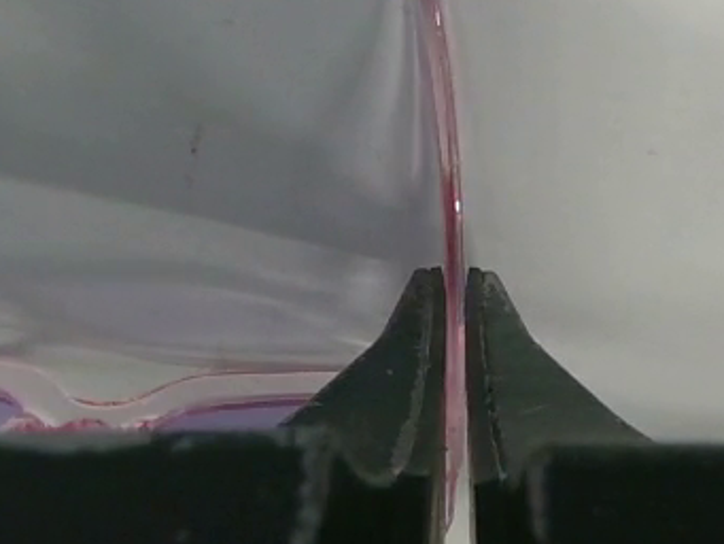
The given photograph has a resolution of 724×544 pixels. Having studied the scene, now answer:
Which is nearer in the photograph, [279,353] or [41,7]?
[41,7]

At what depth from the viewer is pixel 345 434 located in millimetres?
81

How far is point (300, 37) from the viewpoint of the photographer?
125 millimetres

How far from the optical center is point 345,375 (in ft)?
0.33

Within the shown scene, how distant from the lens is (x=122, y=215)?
156mm

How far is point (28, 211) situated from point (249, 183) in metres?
0.04

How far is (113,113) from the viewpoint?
0.459ft

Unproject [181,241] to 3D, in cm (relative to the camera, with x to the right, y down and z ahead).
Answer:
(-3.3, -0.6, 16.0)

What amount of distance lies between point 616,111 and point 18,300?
0.12m

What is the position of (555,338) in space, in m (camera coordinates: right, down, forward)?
(0.040, 0.014, 0.171)

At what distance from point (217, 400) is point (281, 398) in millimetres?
15

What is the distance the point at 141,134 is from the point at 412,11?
52mm

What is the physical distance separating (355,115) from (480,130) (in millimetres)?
21

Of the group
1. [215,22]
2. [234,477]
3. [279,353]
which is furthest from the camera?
[279,353]

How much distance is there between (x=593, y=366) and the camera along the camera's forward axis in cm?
17.7

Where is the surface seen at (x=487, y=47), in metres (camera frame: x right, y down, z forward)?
(0.019, -0.034, 0.123)

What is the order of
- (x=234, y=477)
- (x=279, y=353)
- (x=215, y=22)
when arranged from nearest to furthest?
(x=234, y=477)
(x=215, y=22)
(x=279, y=353)

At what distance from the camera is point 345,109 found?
13.4cm

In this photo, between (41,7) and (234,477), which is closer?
(234,477)

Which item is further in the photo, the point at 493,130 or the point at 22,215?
the point at 22,215

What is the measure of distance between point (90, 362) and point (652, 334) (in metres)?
0.12

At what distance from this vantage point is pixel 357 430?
0.270 feet

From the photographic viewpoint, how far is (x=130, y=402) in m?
0.20
